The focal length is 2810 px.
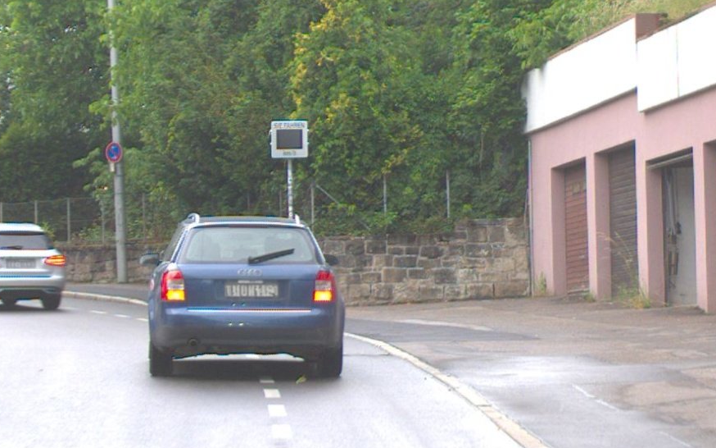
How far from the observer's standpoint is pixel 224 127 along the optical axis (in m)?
52.3

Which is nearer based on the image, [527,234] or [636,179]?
[636,179]

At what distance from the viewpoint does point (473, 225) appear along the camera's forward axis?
48531 mm

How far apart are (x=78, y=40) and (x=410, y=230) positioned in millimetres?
21177

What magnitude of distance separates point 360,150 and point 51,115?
22.4 metres

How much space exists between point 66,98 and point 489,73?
21.4 meters

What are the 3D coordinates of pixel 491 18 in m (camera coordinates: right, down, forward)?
(2.31, -3.52, 48.63)

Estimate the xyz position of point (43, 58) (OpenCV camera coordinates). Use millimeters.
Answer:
(-7463, -3890, 66541)

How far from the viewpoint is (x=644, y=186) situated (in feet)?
142

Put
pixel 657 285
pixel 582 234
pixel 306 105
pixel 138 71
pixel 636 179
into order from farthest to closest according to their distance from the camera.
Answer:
pixel 138 71 > pixel 306 105 > pixel 582 234 > pixel 636 179 > pixel 657 285

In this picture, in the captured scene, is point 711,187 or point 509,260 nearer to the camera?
point 711,187

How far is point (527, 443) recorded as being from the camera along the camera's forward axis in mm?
17645

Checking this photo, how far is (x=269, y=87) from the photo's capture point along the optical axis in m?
51.0

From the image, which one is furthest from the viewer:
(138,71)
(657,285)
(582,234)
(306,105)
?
(138,71)

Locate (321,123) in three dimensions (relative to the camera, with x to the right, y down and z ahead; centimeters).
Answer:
(-64, -172, 4864)

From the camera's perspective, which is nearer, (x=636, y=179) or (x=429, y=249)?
(x=636, y=179)

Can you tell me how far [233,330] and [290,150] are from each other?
27.0 m

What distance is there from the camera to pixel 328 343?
23807 millimetres

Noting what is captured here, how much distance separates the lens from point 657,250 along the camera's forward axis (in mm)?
40829

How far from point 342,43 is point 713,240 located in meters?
10.4

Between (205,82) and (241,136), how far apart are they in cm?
125

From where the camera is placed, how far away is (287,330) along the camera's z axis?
23726mm

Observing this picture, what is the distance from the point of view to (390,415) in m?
19.8
